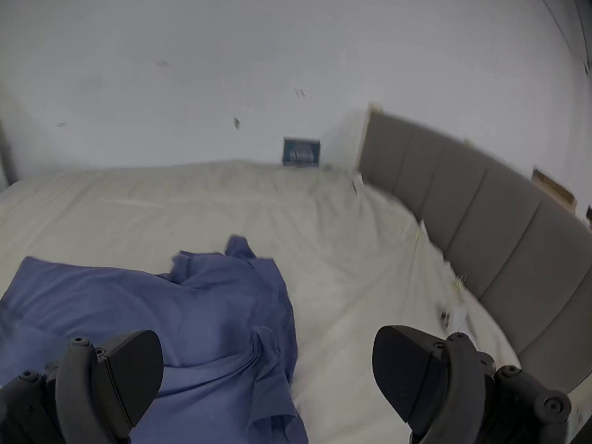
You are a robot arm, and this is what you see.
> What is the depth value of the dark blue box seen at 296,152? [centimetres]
103.9
